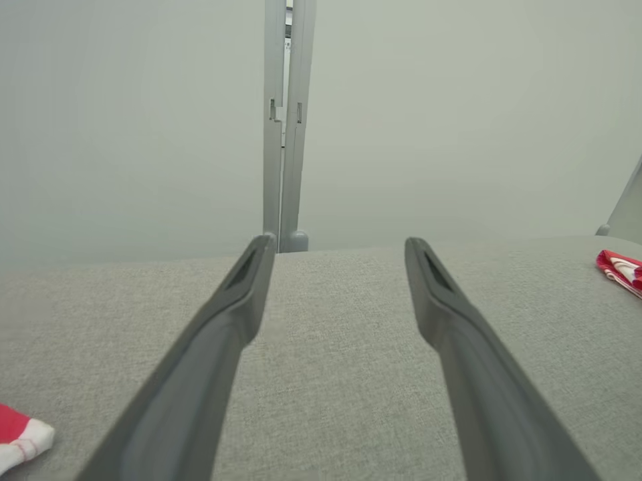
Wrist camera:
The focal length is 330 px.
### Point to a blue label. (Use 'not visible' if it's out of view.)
not visible

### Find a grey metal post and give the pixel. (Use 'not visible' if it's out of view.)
column 281, row 134

